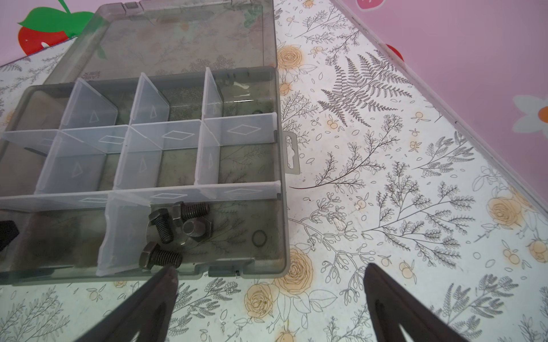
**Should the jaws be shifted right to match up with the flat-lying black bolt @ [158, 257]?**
no

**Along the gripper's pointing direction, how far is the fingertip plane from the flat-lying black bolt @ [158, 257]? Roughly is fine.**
About 7 cm.

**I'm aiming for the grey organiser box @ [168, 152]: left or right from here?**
I'm going with left.

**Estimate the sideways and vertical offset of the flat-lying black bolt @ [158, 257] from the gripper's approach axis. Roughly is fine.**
Move the gripper 11 cm left and 7 cm down.

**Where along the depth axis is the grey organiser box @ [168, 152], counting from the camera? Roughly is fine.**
Roughly 24 cm.

